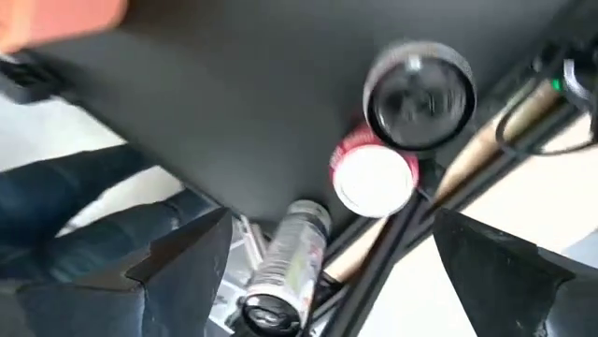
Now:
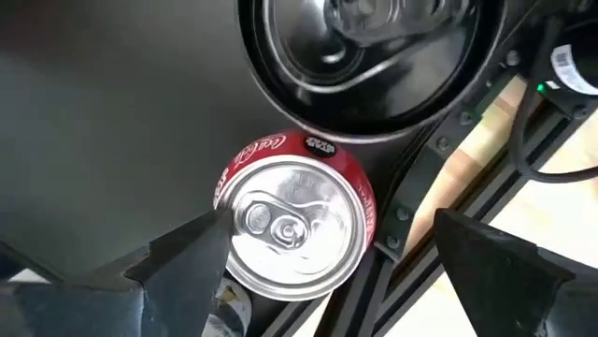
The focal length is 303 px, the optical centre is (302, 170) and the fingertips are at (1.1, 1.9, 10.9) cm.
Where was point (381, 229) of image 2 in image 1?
[421, 181]
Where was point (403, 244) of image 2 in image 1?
[434, 192]
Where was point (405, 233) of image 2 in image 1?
[436, 186]
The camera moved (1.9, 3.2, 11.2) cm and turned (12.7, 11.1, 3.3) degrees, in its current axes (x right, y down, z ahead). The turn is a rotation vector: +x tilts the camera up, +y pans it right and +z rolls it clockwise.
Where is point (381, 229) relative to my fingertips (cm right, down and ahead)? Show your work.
Match in image 1: (421, 181)
Lens distortion: small, but the parallax is too slight for a reliable depth
Depth by eye ≈ 17.2 cm
Right of the camera = (x - centre x) × depth / focal length = (381 - 302) × 17.2 / 303 = 4.5 cm
Down from the camera = (y - centre y) × depth / focal length = (229 - 170) × 17.2 / 303 = 3.3 cm
Offset = (right, down, depth) - fingertips = (4.5, 3.3, 17.2) - (1.1, 1.9, 10.9) = (3.4, 1.4, 6.3) cm
Between the fingers? no
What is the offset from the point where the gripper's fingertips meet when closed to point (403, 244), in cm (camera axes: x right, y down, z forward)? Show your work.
Match in image 1: (434, 192)
Lens distortion: small, but the parallax is too slight for a reliable depth
Depth by eye ≈ 17.0 cm
Right of the camera = (x - centre x) × depth / focal length = (403 - 302) × 17.0 / 303 = 5.7 cm
Down from the camera = (y - centre y) × depth / focal length = (244 - 170) × 17.0 / 303 = 4.2 cm
Offset = (right, down, depth) - fingertips = (5.7, 4.2, 17.0) - (1.1, 1.9, 10.9) = (4.6, 2.3, 6.1) cm
Between the fingers? no
